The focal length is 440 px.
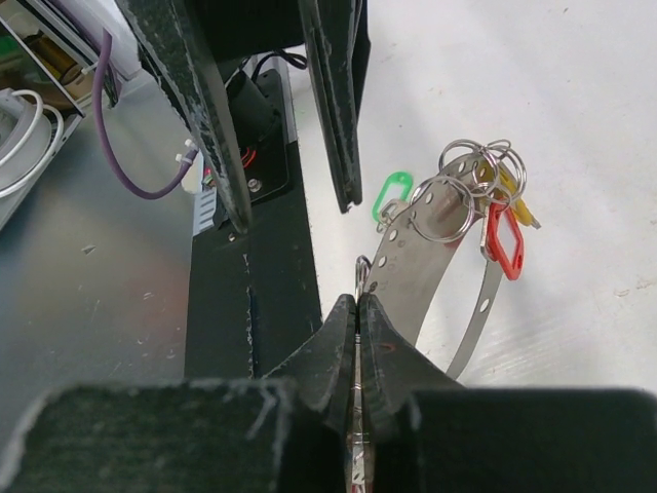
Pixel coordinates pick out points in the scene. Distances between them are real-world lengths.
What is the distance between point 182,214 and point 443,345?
0.321 meters

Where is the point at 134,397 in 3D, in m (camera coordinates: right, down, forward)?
(-0.014, 0.011, 0.034)

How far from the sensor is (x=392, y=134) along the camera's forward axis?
1.300 ft

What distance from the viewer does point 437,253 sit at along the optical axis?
155 millimetres

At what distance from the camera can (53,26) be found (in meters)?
0.646

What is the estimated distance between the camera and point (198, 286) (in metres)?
0.412

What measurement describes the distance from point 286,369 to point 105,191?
22.41 inches

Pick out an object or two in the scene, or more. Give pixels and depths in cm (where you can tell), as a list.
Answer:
- keyring [424,238]
- red tag [504,247]
- green-tagged key [394,193]: 35.7 cm
- yellow tag [519,209]

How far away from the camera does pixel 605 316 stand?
241 millimetres

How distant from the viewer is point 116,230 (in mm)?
523

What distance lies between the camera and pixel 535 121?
33.1cm

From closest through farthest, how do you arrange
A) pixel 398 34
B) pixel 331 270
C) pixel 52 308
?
1. pixel 331 270
2. pixel 398 34
3. pixel 52 308

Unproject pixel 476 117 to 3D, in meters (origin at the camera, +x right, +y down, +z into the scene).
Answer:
(0.124, -0.107, 0.360)

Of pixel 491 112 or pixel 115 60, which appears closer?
pixel 491 112

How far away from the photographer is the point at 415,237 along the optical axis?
15.1 cm

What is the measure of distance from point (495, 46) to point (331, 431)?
0.429 metres

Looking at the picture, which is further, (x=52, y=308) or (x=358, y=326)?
(x=52, y=308)

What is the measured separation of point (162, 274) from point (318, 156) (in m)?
0.191
